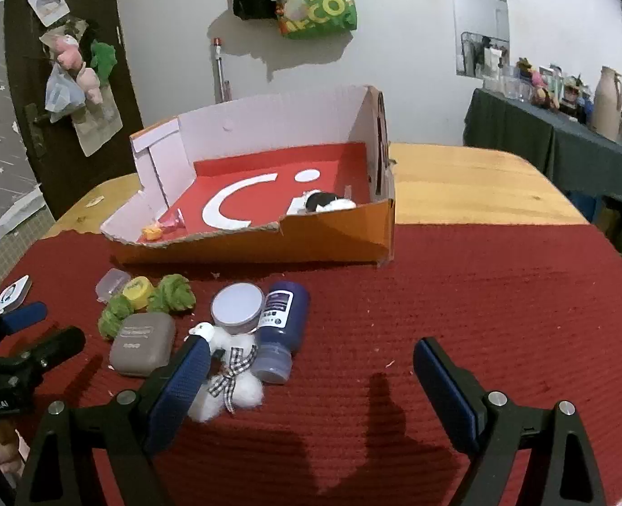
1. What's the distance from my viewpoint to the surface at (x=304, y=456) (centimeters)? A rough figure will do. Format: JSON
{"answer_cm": 11}
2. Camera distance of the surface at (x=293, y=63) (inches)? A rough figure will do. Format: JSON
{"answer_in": 38}
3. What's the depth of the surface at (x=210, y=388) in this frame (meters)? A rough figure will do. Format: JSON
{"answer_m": 0.13}
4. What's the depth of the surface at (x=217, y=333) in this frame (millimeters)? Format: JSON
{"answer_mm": 156}
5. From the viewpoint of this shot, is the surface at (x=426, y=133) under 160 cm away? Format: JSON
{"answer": true}
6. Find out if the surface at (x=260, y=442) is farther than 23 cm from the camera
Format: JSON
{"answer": false}
